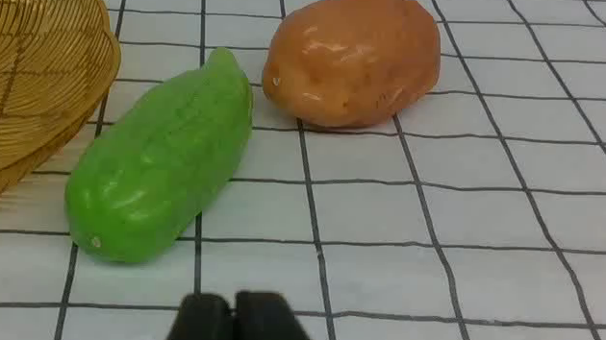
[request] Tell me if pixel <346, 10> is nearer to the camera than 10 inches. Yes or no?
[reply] no
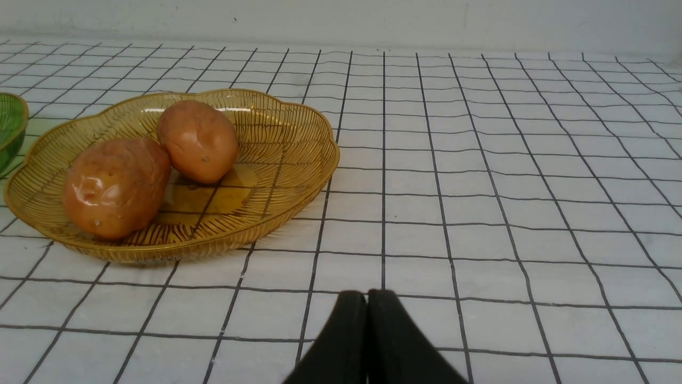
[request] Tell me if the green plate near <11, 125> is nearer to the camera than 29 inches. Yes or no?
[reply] yes
